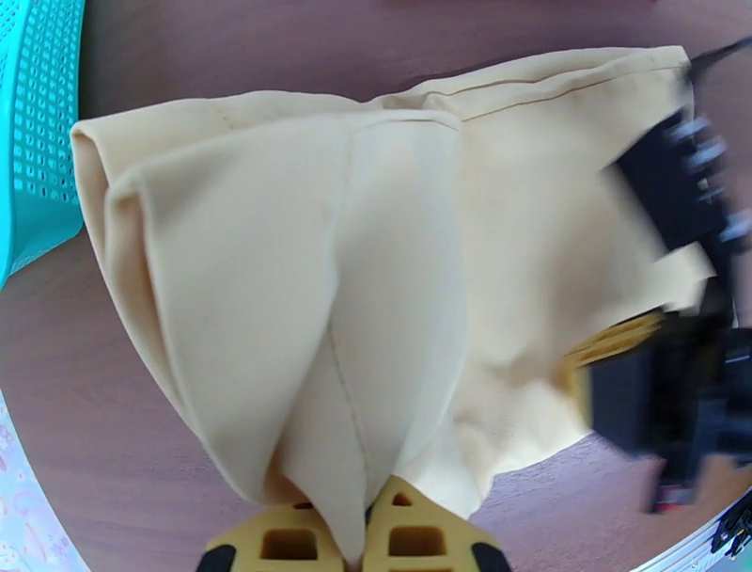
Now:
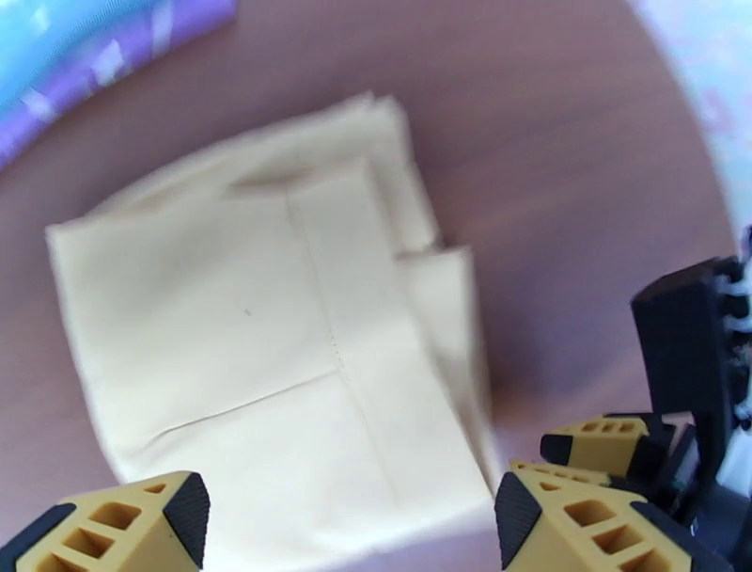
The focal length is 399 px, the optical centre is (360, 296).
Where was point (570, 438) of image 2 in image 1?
moved
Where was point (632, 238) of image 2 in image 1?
out of view
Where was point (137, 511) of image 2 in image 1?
on the gripper
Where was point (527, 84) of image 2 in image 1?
out of view
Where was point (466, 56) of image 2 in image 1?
out of view
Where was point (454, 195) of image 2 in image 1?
out of view
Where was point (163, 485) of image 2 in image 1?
on the gripper
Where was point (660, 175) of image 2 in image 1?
out of view
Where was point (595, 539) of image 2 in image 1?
on the gripper
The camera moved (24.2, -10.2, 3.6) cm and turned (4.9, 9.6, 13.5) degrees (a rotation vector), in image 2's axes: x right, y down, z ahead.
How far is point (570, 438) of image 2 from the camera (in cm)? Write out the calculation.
Match in image 1: it moved, so can't triangulate
Depth ≈ 17.1 cm
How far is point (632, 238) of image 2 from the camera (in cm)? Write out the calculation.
Match in image 1: out of view, so can't triangulate
Depth ≈ 22.5 cm
